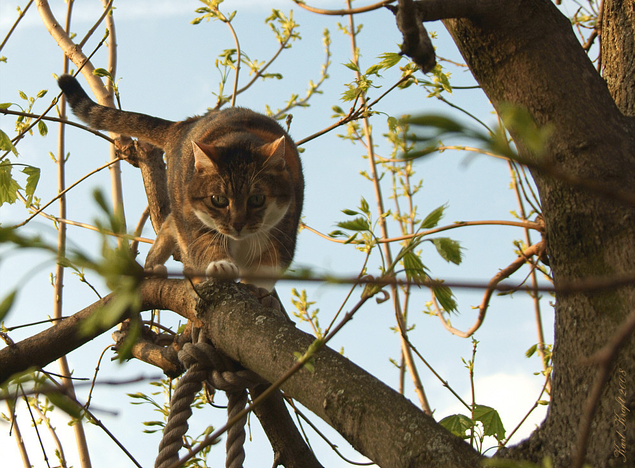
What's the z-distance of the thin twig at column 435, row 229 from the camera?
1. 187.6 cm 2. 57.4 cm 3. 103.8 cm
3.
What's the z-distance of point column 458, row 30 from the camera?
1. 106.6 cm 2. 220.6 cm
1.
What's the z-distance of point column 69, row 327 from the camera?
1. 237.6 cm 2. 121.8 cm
2.
